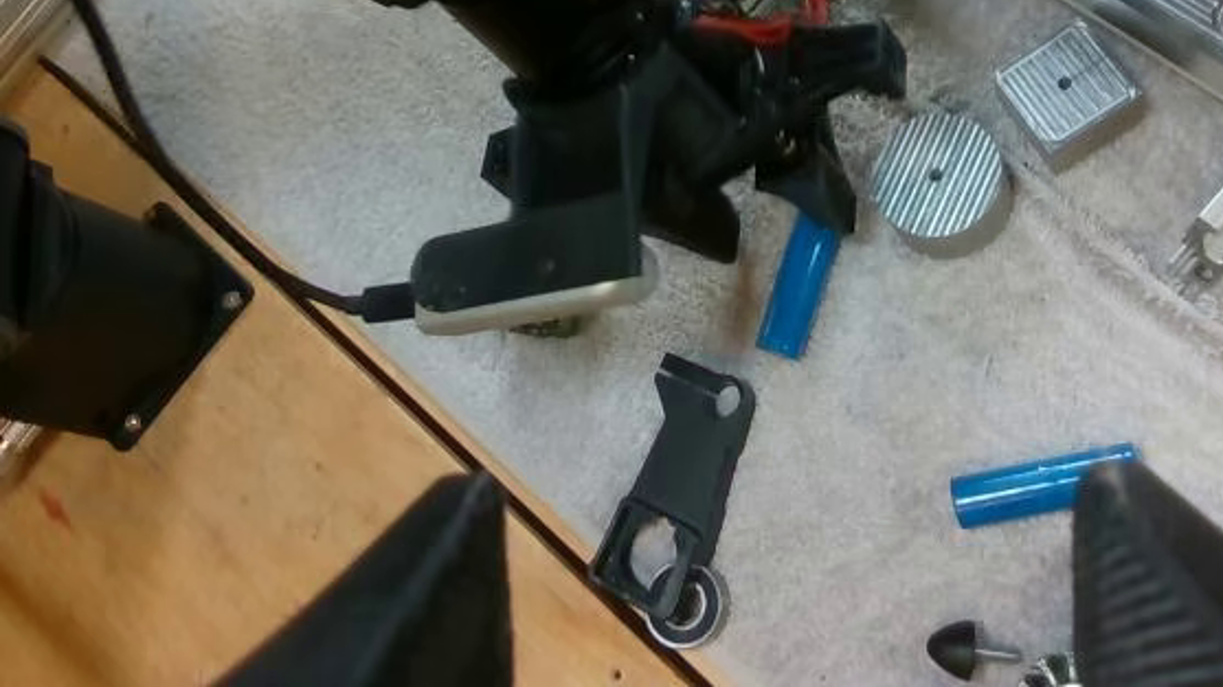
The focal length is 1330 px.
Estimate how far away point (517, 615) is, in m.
0.525
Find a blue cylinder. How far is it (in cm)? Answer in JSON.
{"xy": [1037, 488], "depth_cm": 46.6}
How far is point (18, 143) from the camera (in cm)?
52.5
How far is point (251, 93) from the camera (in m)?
0.656
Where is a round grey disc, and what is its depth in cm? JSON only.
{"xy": [938, 172], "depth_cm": 50.2}
